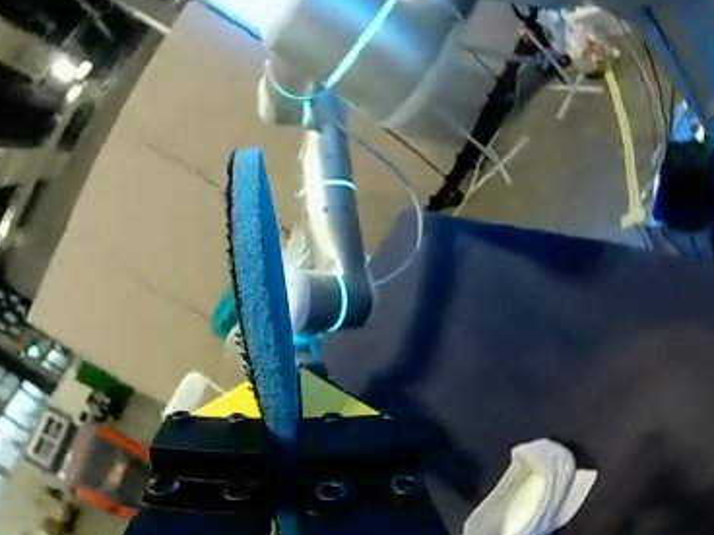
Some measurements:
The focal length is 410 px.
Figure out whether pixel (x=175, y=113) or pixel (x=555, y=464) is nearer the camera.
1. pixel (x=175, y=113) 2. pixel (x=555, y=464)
2
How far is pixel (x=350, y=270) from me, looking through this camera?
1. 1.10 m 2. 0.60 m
2
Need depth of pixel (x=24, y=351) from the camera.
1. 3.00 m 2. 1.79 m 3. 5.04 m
3
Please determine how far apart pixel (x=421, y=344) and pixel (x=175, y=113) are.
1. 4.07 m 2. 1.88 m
2
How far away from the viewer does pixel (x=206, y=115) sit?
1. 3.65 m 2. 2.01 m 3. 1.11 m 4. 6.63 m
2
